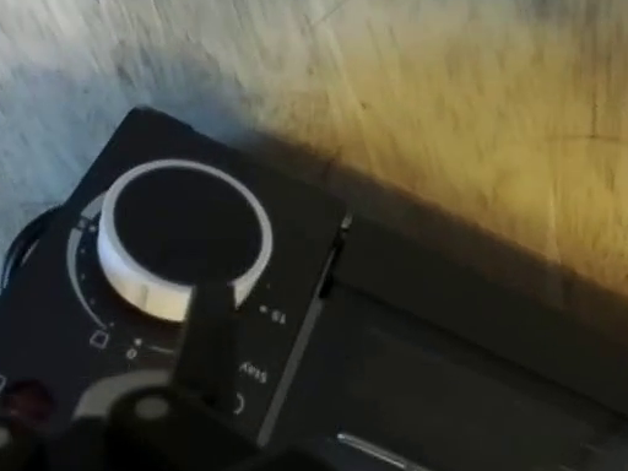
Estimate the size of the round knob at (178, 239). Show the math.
Real span ≈ 4.3 cm
Endpoints: (103, 202), (258, 279)
Apparent span = √((258 - 103)² + (279 - 202)²) = 173 px
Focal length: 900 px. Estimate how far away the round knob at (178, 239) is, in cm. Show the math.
Distance = focal length × real span / apparent span = 900 × 4.3 / 173 = 22.4 cm
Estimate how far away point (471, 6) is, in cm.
25.3
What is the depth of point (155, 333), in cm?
22.6
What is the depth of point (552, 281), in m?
0.303
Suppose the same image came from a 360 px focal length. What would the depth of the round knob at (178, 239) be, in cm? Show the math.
Distance = focal length × real span / apparent span = 360 × 4.3 / 173 = 8.9 cm
